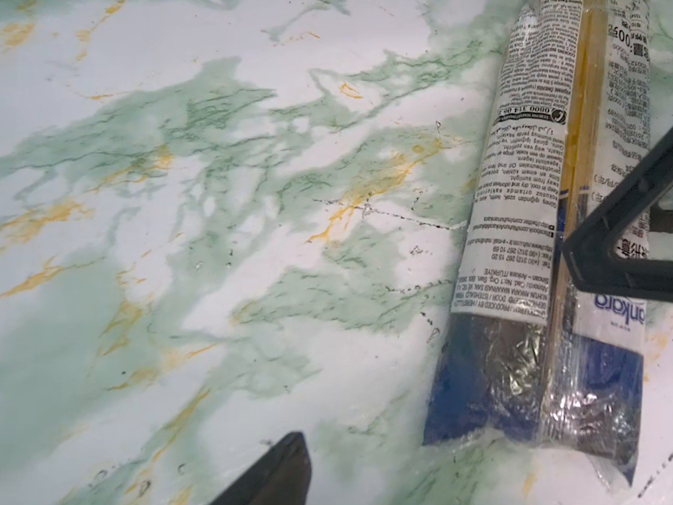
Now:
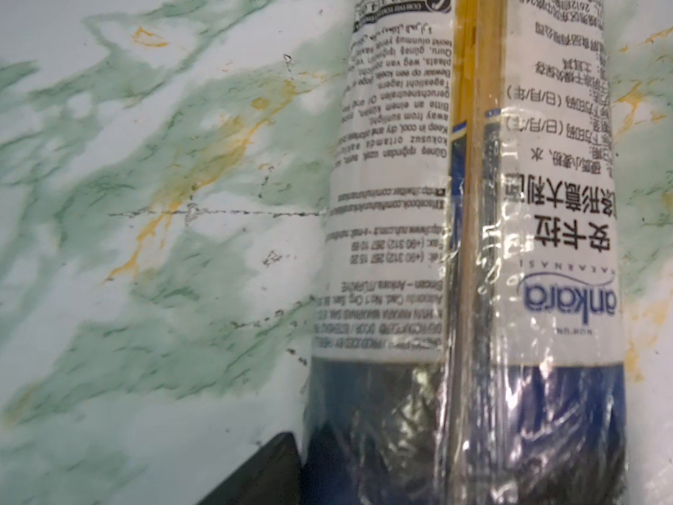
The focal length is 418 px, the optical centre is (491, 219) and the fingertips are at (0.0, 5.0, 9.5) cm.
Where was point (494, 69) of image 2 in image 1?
[588, 163]
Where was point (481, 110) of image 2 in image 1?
[578, 185]
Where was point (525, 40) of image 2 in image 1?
[606, 150]
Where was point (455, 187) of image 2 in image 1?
[559, 226]
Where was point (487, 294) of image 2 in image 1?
[573, 292]
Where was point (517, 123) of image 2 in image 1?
[598, 196]
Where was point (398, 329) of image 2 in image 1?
[520, 301]
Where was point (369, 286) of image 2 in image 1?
[503, 274]
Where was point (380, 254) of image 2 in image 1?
[512, 256]
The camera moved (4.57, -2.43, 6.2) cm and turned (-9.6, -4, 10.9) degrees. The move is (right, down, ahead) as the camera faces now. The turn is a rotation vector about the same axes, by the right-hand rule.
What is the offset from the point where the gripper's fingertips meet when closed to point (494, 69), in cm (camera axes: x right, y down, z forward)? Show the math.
Match in image 1: (588, 163)
Lens distortion: small
Corrected for the turn = (588, 163) rotated by (9.6, 4, -10.9) degrees = (604, 66)
Shift in x = 604 - 494 = 110 px
Pixels from centre = 604 - 491 = 113 px
Depth = (focal length * move right - pixels from centre * move ahead) / shift = (418 * 4.57 - 113 * 6.2) / 110 = (1910.26 - 700.6) / 110 = 1209.66 / 110 = 11.0 cm
Right of the camera ~ 0.1 cm
Down from the camera ~ -3.7 cm
Offset = (right, down, depth) - fingertips = (0.1, -3.7, 11.0) - (0.0, 5.0, 9.5) = (0.1, -8.7, 1.5) cm
Between the fingers? no
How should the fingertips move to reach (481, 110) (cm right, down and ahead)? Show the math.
Match in image 1: (578, 185)
Lens distortion: small
Corrected for the turn = (578, 185) rotated by (9.6, 4, -10.9) degrees = (597, 92)
Shift in x = 597 - 481 = 116 px
Pixels from centre = 597 - 491 = 106 px
Depth = (focal length * move right - pixels from centre * move ahead) / shift = (418 * 4.57 - 106 * 6.2) / 116 = (1910.26 - 657.2) / 116 = 1253.06 / 116 = 10.8 cm
Right of the camera = (x - centre x) * depth / focal length = (481 - 491) * 10.8 / 418 = -0.3 cm
Down from the camera = (y - centre y) * depth / focal length = (110 - 219) * 10.8 / 418 = -2.8 cm
Offset = (right, down, depth) - fingertips = (-0.3, -2.8, 10.8) - (0.0, 5.0, 9.5) = (-0.3, -7.8, 1.3) cm
Between the fingers? no
